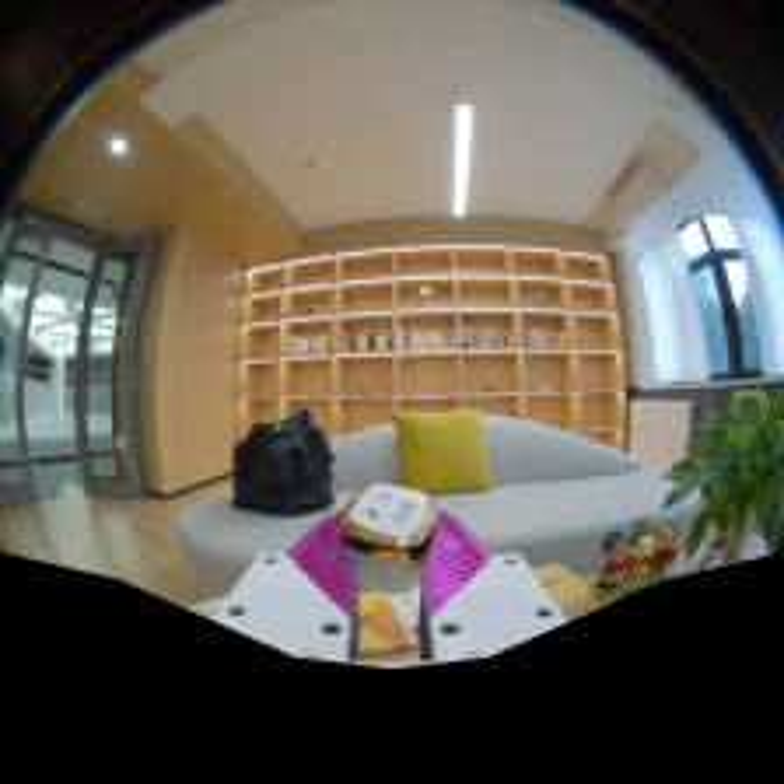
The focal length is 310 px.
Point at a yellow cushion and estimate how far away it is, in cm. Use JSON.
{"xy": [439, 453], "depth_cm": 123.6}
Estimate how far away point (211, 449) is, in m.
2.35
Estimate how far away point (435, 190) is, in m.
2.13
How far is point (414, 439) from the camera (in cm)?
127.0
